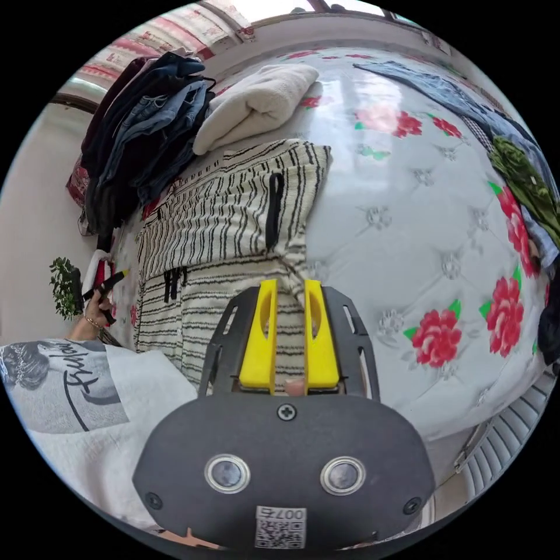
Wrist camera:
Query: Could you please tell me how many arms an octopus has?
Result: An octopus has eight arms.
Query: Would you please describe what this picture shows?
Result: A gripper with yellow jaws is held over a striped garment, with piles of other clothes around it and a person in a printed white top at the left.
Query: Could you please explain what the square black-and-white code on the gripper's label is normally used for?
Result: It is normally scanned to read information or identify the item it is attached to.
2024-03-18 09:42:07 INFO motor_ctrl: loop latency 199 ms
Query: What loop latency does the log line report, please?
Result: 199 ms
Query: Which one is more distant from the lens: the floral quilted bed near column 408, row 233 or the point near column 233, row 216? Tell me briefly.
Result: The point near column 233, row 216 is the farther one.
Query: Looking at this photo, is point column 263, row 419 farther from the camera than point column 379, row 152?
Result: Nope
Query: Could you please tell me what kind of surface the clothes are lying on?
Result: A white surface with red flowers
